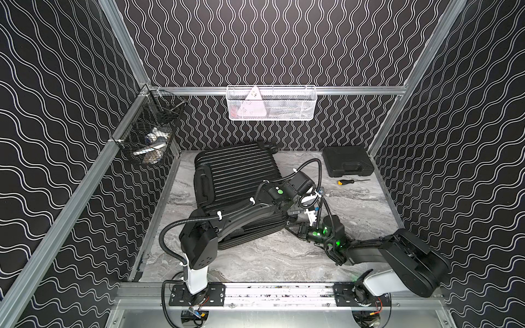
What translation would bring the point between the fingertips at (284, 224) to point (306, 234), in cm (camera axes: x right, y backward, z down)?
7.0, 8.0, 1.8
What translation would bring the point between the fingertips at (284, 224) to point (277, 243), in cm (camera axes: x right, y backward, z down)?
-2.7, -5.2, 9.5
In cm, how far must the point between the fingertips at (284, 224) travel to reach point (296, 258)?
15.3
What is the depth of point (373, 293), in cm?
62.9
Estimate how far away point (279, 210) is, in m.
0.589
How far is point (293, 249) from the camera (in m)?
0.870
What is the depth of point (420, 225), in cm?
87.0
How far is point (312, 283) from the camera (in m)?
0.790
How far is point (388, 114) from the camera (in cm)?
105.9
